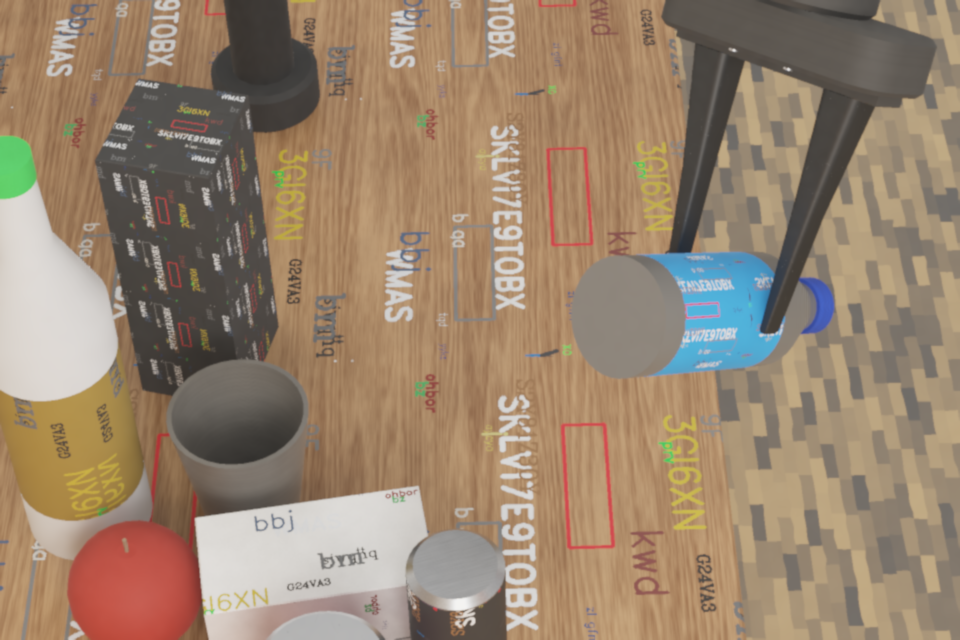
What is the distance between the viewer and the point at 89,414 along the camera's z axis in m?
1.215

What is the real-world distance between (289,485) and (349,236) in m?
0.261

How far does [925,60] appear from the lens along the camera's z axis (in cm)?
100.7

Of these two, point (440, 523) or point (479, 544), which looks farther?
point (440, 523)

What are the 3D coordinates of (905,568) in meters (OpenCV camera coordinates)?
(0.429, 0.250, 2.166)

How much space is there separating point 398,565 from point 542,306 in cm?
28.5

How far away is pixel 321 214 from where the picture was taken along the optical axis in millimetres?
1504

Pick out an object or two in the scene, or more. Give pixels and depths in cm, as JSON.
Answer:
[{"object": "cup", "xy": [241, 431], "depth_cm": 132.6}, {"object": "box", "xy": [310, 563], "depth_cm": 121.5}]

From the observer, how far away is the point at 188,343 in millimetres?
1348

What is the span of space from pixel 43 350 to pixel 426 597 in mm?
249

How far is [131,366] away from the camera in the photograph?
1411 mm

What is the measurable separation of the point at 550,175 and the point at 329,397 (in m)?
0.252

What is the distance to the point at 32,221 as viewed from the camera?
113.0 cm

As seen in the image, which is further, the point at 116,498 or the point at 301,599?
the point at 116,498

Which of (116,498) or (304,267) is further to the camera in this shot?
(304,267)

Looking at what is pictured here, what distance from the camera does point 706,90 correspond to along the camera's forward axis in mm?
1073

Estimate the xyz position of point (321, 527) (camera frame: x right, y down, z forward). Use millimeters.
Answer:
(-91, 119, 1232)

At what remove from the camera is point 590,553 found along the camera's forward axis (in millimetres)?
1302
